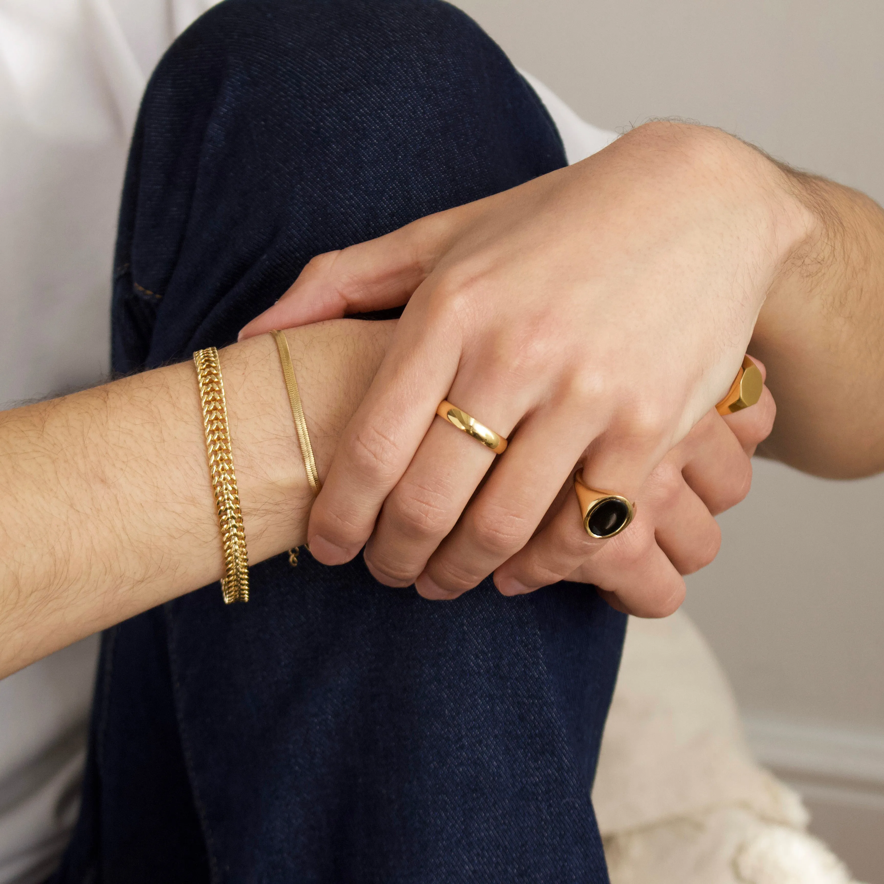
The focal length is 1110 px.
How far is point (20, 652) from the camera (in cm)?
29.3
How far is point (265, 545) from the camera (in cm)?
31.6
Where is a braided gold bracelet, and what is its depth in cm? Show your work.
Position in the image: (222, 476)
Edges: (206, 350), (240, 601)
Span in the image = √((240 - 206)² + (601 - 350)²) = 253 px
True span ≈ 7.0 cm
Depth = focal length · true span / span in the image = 1110 · 7.0 / 253 = 30.7 cm
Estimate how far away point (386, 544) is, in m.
0.304
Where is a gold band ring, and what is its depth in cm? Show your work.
Position in the image: (471, 427)
Edges: (438, 405), (506, 449)
Span in the image = √((506 - 438)² + (449 - 405)²) = 81 px
True span ≈ 2.1 cm
Depth = focal length · true span / span in the image = 1110 · 2.1 / 81 = 28.8 cm
